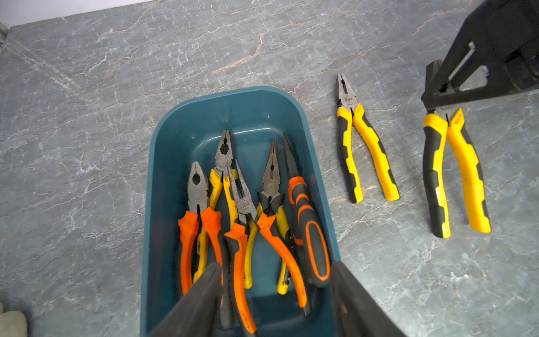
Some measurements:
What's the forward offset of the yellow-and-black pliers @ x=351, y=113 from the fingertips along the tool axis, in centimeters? 19.1
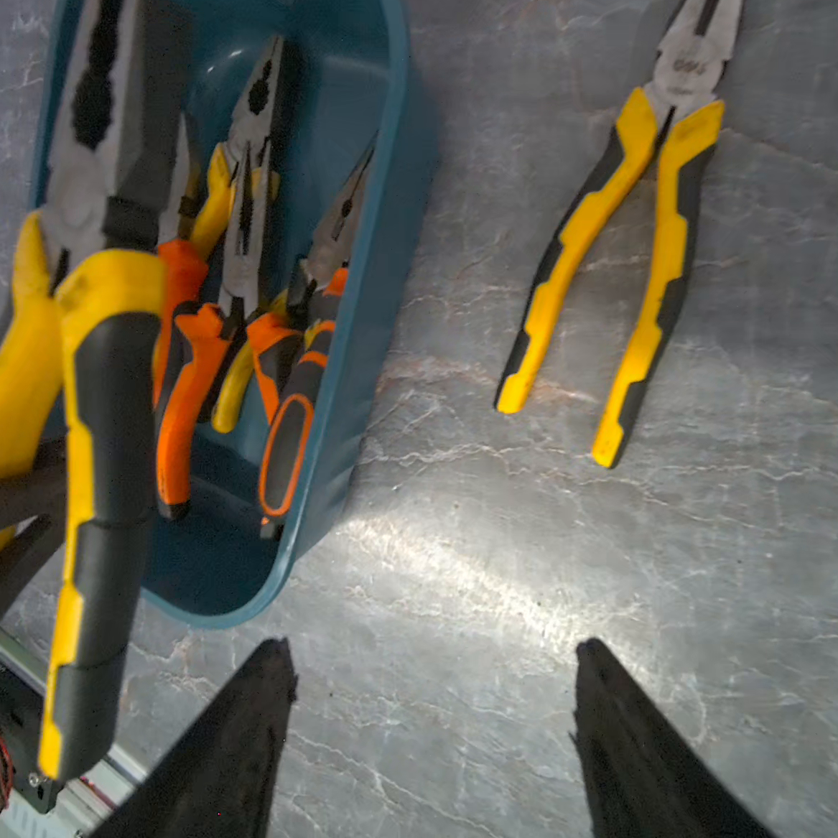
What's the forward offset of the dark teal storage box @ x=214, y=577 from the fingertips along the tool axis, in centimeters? 9.7
